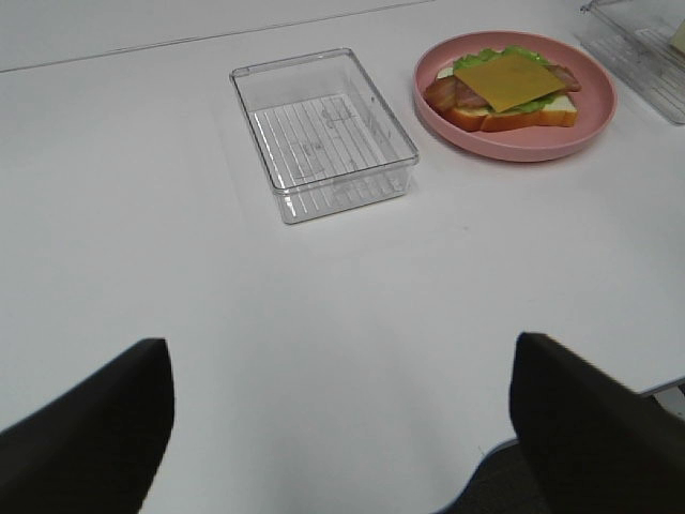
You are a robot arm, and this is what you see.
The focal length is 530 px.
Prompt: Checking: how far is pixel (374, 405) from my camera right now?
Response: 366 millimetres

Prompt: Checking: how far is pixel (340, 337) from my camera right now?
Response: 400 millimetres

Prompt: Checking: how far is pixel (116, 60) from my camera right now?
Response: 641 millimetres

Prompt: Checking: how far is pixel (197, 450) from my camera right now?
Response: 347 millimetres

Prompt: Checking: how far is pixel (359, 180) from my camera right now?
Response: 462 millimetres

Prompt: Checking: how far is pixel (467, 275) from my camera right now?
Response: 438 millimetres

